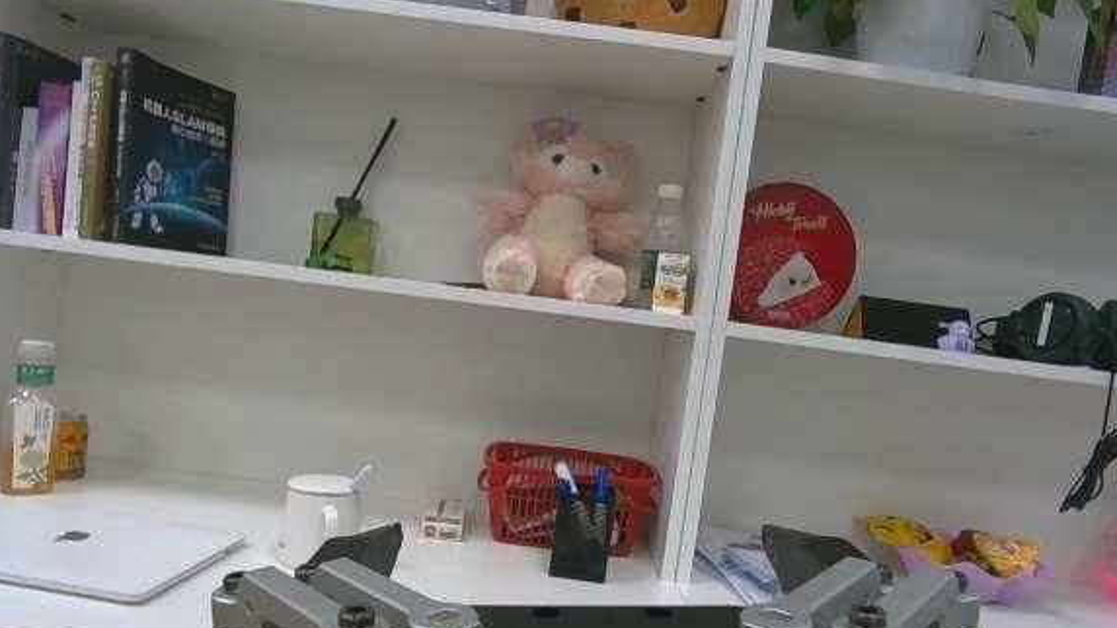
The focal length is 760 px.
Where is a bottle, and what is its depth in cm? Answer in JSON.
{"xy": [24, 474], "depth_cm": 98.9}
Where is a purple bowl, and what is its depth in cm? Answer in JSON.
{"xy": [1004, 591], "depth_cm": 103.3}
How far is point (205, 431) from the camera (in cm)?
121.0
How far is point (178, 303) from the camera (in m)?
1.197
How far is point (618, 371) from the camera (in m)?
1.206
